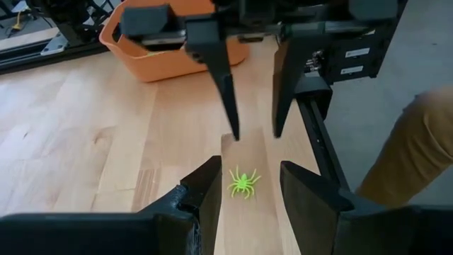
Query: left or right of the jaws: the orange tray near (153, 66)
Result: Hmm, left.
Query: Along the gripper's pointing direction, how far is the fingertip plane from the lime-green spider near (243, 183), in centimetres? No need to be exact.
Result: Looks like 9 centimetres.
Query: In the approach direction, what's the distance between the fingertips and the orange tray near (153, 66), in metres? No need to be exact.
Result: Approx. 0.24 metres.
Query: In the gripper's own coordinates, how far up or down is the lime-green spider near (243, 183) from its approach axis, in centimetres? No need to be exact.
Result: It's 7 centimetres down in the gripper's frame.
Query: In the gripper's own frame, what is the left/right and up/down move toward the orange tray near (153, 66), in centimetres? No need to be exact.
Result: You'd move 12 centimetres left and 3 centimetres up.
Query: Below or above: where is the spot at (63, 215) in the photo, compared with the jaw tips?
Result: The spot at (63, 215) appears below the jaw tips in the photo.
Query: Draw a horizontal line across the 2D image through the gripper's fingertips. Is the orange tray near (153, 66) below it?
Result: No.
